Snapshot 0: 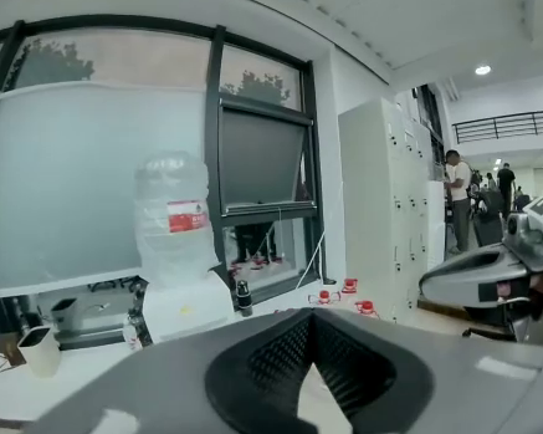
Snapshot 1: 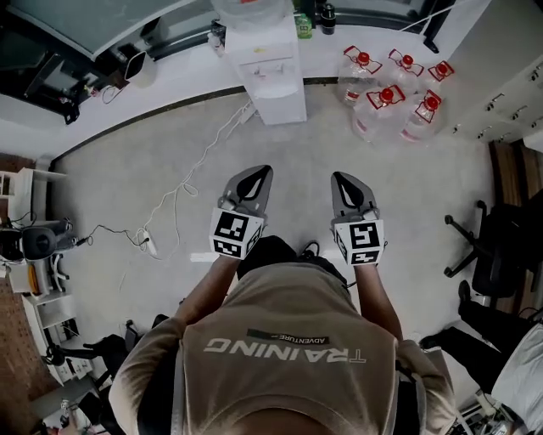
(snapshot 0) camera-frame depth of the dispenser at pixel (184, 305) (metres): 0.58
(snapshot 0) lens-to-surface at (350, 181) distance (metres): 1.35
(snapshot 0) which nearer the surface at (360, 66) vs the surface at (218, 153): surface at (218, 153)
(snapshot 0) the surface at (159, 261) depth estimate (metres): 0.60
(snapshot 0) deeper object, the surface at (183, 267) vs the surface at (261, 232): surface at (261, 232)
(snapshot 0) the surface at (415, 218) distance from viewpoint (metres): 1.28
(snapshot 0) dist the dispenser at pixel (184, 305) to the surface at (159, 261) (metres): 0.16
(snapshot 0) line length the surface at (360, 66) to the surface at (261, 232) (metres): 2.12
